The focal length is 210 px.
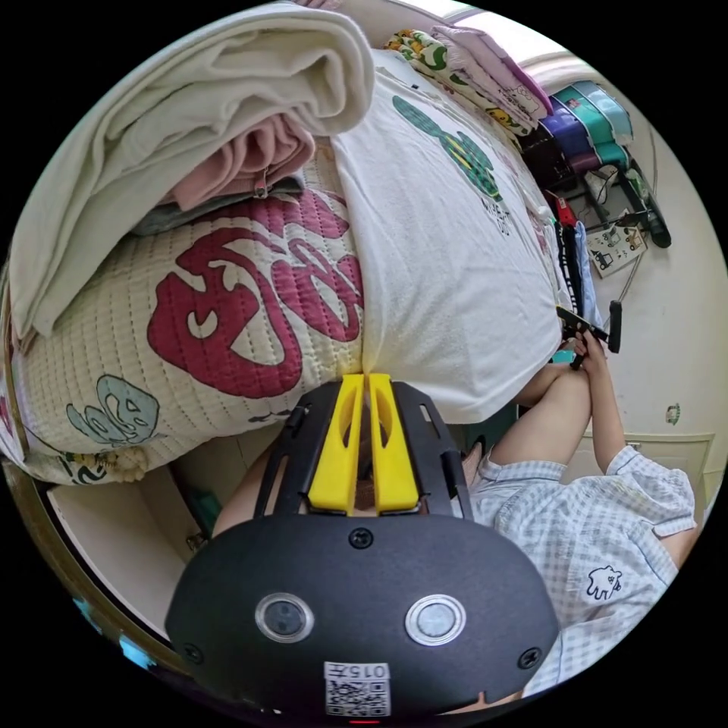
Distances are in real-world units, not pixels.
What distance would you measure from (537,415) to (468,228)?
57.9cm

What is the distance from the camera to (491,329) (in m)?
0.259

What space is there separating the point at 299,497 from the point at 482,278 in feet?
1.035

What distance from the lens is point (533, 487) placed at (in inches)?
14.27

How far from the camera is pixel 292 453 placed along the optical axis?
7.4cm

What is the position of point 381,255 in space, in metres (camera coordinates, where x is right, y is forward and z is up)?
(0.015, 0.178, 0.105)

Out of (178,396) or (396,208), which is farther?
(396,208)

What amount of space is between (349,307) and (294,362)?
64mm

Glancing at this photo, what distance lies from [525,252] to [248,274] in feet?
1.783

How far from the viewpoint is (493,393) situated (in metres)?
0.256

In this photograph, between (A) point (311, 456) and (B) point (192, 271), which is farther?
(B) point (192, 271)

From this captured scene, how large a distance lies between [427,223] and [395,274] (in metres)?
0.099

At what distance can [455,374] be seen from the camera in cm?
23.1

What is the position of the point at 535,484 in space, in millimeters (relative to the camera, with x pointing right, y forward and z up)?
(409, 371, -275)

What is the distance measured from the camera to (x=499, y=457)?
53.7 cm

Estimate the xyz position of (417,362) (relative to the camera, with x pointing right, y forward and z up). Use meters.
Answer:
(0.053, 0.210, 0.009)

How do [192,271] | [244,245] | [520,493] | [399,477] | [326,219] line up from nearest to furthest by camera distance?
[399,477] → [192,271] → [244,245] → [326,219] → [520,493]

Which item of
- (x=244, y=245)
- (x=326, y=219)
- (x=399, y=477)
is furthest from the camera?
(x=326, y=219)

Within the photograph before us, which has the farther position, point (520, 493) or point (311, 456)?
point (520, 493)

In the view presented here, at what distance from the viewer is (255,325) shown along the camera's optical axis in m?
0.136

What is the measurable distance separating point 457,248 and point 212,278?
0.875ft

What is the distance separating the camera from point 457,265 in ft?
0.747

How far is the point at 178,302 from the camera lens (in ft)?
0.339
